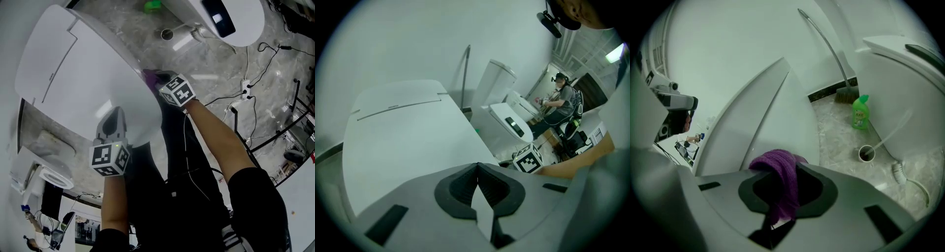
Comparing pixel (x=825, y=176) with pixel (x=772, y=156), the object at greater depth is pixel (x=772, y=156).
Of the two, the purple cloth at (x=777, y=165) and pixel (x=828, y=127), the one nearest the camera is the purple cloth at (x=777, y=165).
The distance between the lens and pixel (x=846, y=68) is 44.1 centimetres.
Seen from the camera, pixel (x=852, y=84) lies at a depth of 52.6 centimetres.
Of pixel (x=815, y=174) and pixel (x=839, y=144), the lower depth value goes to pixel (x=815, y=174).
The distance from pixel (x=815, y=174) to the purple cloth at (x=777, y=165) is 4.7 centimetres.
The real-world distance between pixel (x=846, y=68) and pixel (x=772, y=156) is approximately 82.8 centimetres.
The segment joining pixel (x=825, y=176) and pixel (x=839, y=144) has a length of 43.5 centimetres.
